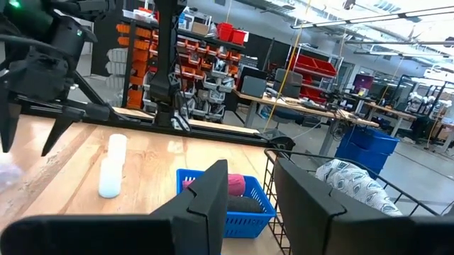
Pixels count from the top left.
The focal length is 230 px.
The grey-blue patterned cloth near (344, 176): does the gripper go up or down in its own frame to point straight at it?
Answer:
down
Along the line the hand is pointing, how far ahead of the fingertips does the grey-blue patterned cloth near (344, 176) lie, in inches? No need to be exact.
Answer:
10
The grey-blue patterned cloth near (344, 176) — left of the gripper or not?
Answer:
no
